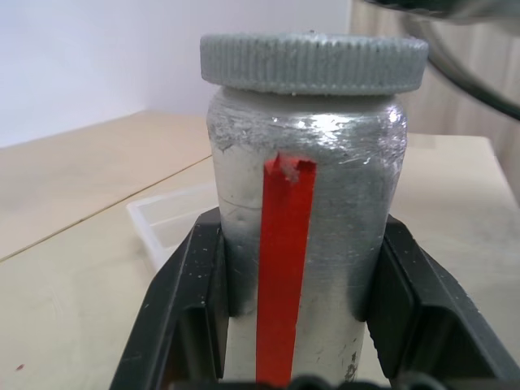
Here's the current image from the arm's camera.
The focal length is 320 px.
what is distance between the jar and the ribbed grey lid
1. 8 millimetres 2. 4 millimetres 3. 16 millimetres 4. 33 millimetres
4
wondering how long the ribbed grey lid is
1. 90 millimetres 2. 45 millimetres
2
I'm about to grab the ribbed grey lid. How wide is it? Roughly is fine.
10 millimetres
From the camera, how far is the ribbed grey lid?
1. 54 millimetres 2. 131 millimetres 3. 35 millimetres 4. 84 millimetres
1
